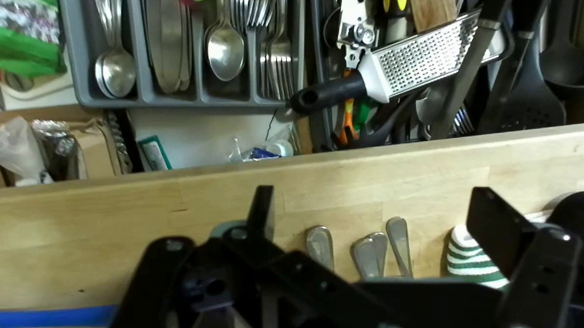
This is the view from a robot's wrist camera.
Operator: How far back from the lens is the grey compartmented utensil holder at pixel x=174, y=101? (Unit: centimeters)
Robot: 43.0 centimeters
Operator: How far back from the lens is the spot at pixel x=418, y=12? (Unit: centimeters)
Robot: 41.5 centimeters
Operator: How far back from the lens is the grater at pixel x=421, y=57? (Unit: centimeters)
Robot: 43.3 centimeters
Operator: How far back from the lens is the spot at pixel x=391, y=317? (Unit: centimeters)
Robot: 7.2 centimeters
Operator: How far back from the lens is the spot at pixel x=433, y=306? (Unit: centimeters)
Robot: 8.7 centimeters
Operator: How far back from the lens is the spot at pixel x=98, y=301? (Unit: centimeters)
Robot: 33.1 centimeters
